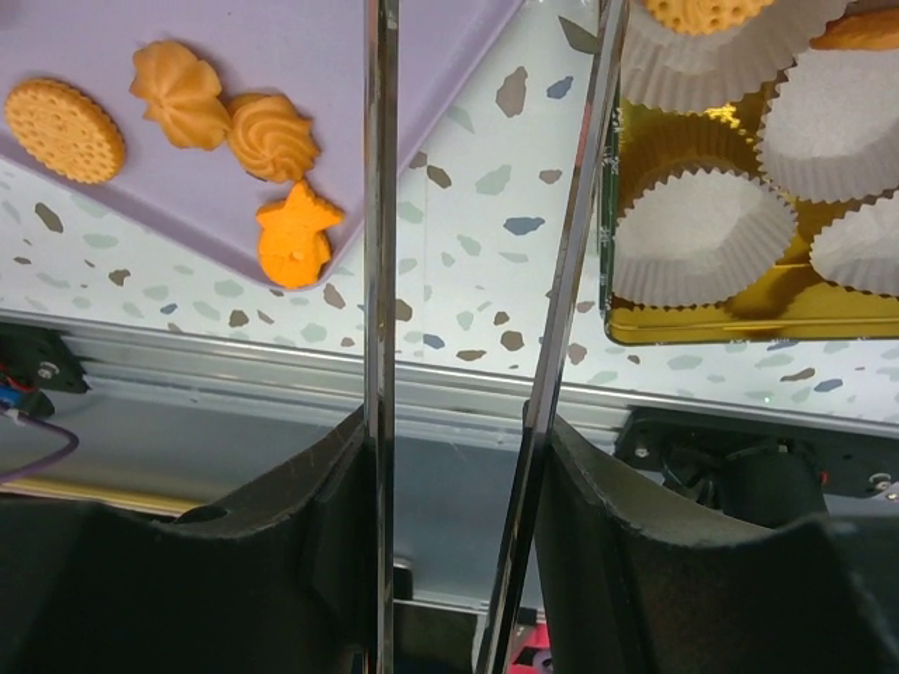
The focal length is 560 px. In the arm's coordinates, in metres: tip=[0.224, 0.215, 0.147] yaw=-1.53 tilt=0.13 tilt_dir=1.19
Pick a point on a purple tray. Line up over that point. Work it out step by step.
Purple tray: at (298, 48)
Going straight down, the gripper lands at: (496, 155)
Error right in the image ≈ -0.079 m
Error up in the image ≈ 0.044 m
Image right, in the arm's axes = (cos(yaw), sin(yaw)) = (cos(-1.53), sin(-1.53)) = (0.041, -0.999)
Image up, in the arm's axes = (-sin(yaw), cos(yaw)) = (0.999, 0.041)
Move = error right · image right + error up · image up = -0.079 · (0.041, -0.999) + 0.044 · (0.999, 0.041) = (0.041, 0.081) m
Target = tip + move = (0.224, 0.215) + (0.041, 0.081) = (0.265, 0.296) m
Length of the move = √(0.041² + 0.081²) = 0.091 m
Lined up to begin with (within 0.02 m)? 0.091 ≥ 0.02, so no
